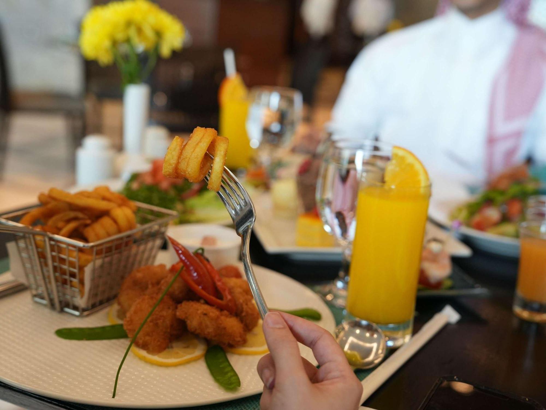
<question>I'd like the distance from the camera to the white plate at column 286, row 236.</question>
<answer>About 94.9 cm</answer>
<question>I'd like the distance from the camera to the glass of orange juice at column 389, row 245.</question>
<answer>About 69.8 cm</answer>
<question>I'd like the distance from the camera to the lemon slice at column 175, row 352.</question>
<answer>About 64.6 cm</answer>
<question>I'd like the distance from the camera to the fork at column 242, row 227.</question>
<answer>About 60.6 cm</answer>
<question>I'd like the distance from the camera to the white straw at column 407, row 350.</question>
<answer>About 68.7 cm</answer>
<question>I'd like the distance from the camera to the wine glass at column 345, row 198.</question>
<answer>About 76.1 cm</answer>
